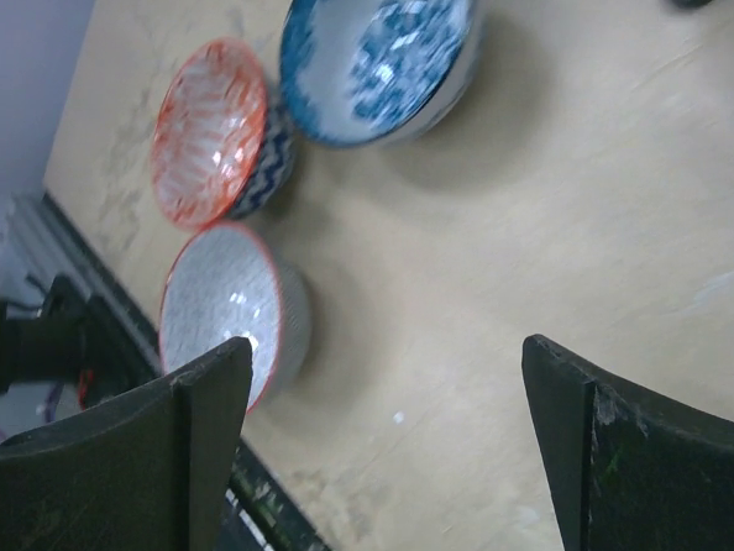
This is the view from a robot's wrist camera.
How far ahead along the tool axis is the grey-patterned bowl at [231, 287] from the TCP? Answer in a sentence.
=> Only counting the approach direction, the grey-patterned bowl at [231, 287] is forward of the fingertip plane by 129 millimeters.
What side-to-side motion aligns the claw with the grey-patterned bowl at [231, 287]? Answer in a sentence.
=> In the left-right direction, the grey-patterned bowl at [231, 287] is displaced from the claw by 107 millimeters to the left.
